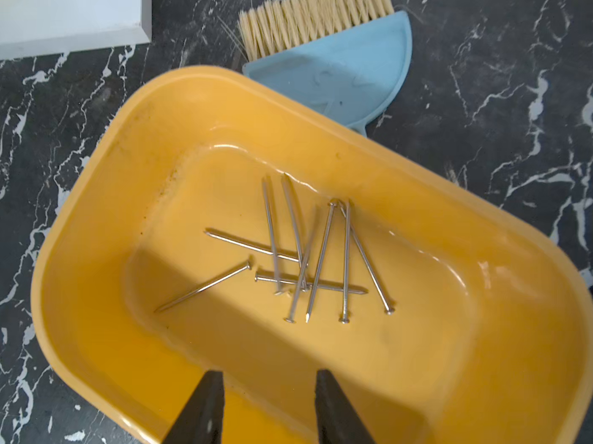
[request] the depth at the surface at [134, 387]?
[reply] About 138 mm.
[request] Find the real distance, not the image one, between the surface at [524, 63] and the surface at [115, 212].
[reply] About 297 mm.
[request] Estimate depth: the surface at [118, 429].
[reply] About 187 mm.
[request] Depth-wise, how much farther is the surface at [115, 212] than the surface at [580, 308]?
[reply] About 28 mm.
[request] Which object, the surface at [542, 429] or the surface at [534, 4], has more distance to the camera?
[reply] The surface at [534, 4].
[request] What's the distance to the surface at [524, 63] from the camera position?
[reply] About 223 mm.
